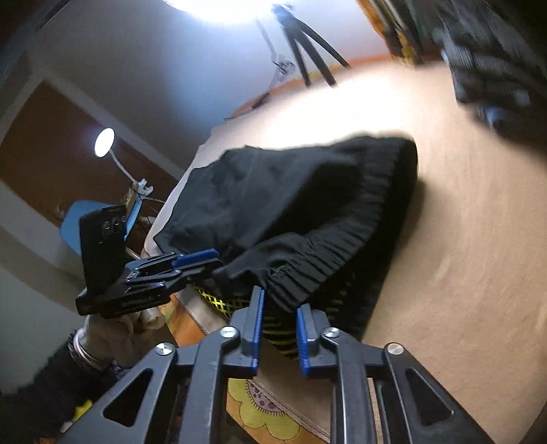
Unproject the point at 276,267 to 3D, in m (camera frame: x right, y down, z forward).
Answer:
(0.000, 0.020, 0.139)

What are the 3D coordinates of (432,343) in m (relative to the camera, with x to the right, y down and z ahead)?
(0.097, 0.066, 0.091)

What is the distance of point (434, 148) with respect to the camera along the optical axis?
14.3cm

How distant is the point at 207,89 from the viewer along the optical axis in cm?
65.7

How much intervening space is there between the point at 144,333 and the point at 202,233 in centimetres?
16.5

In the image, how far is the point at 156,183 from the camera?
1618 millimetres

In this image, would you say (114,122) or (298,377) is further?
(114,122)

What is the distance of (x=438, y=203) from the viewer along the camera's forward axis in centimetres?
12.6

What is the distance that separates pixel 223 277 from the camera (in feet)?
0.511

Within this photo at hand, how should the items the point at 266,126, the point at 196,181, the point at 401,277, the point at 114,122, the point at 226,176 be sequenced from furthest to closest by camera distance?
the point at 114,122, the point at 196,181, the point at 266,126, the point at 226,176, the point at 401,277

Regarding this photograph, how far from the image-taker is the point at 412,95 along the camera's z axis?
18.5 centimetres

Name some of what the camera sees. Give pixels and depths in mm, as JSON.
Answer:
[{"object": "elastic waistband", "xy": [329, 249], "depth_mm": 129}]

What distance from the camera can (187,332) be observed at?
0.766 ft

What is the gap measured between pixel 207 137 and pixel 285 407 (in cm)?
122.6

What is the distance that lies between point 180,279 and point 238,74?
26.73 inches

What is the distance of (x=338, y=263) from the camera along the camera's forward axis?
12.2 centimetres

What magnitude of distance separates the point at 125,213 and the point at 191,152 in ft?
4.309

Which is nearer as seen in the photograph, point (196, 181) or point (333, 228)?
point (333, 228)
